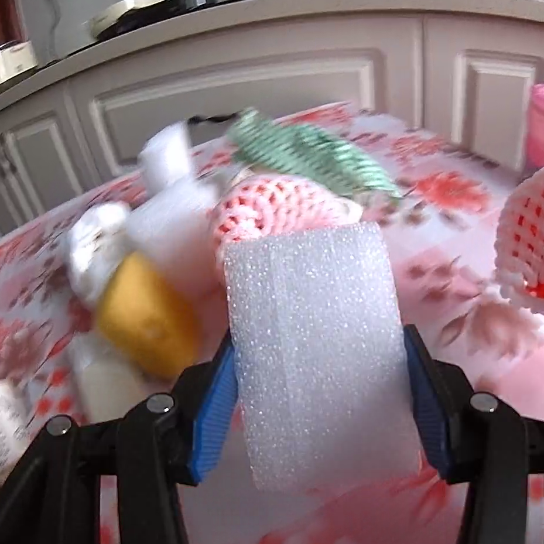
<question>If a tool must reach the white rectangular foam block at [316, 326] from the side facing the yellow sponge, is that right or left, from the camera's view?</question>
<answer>left</answer>
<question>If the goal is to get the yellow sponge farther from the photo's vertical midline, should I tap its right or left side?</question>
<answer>right</answer>
